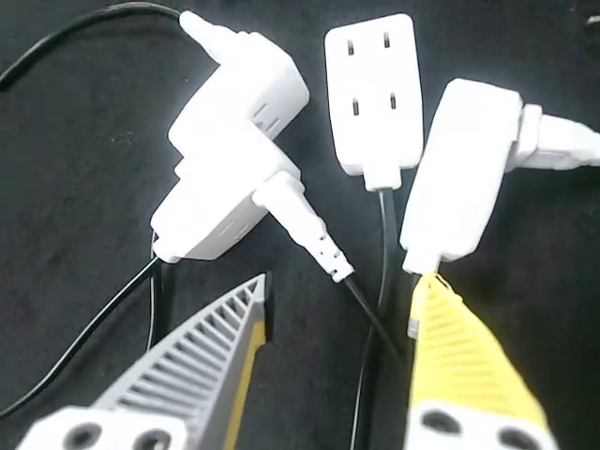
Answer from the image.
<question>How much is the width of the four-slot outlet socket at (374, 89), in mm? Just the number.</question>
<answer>30</answer>
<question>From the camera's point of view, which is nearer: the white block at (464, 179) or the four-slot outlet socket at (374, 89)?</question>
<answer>white block</answer>
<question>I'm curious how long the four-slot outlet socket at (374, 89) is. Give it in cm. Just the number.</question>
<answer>5.7</answer>
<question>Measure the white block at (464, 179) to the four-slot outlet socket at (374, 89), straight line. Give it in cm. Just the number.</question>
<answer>4.4</answer>
